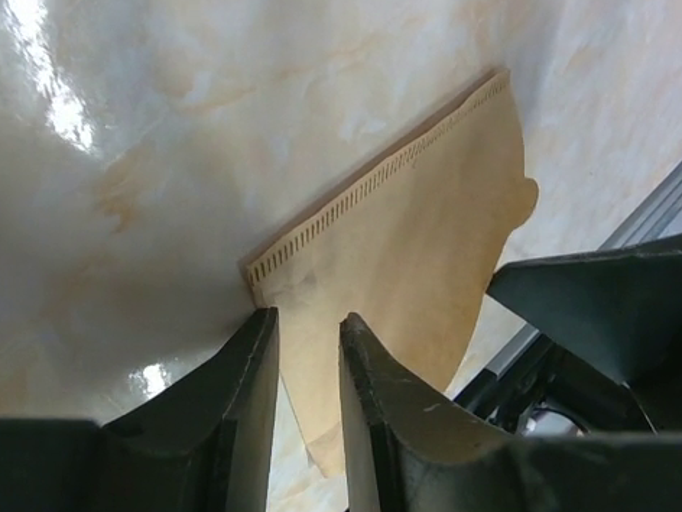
- Tell me how far into the scene the spot at pixel <322, 269> sits, measured from the camera. Give it in centimetres. No need to be exact.
- 16 cm
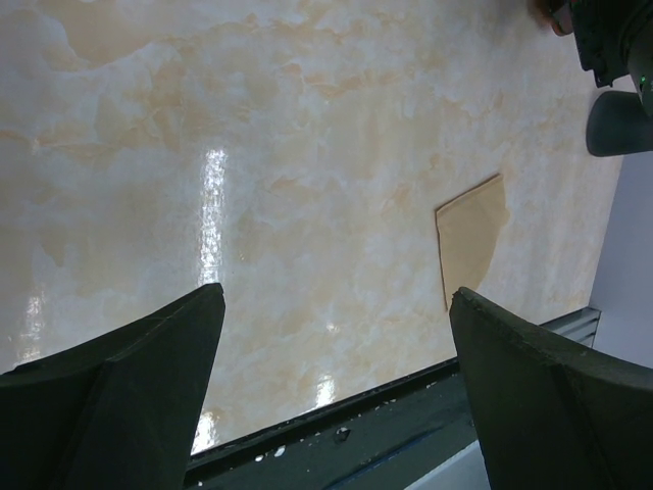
- Tell me how far into the scene the spot at pixel <409, 223> sits, measured from the camera. Give it in centimetres. No need to be exact.
- 34 cm
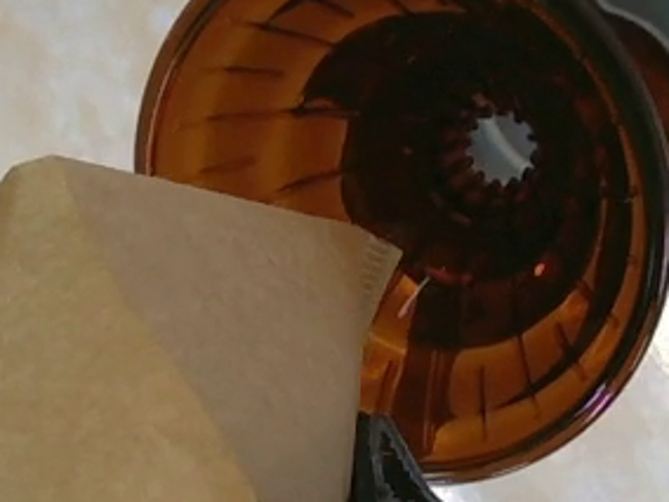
- Tell me how far into the scene the spot at pixel <229, 180> sits, measured from the camera. Give it in centimetres. No need to be exact.
- 20 cm
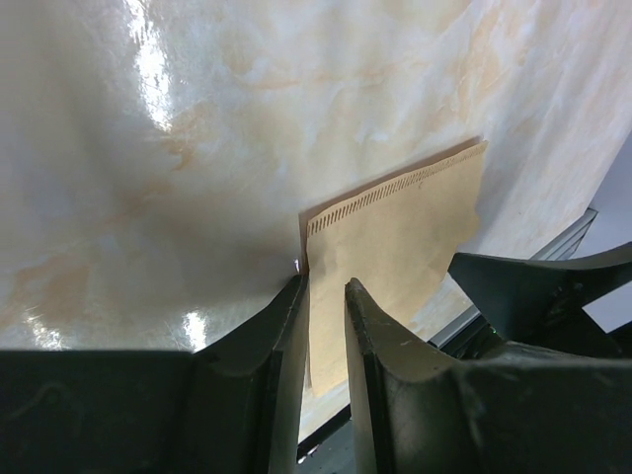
- Tell me how far into the scene the spot at pixel <342, 368> sits, measured from the camera. Give it in centimetres. No need to be exact.
- 22 cm
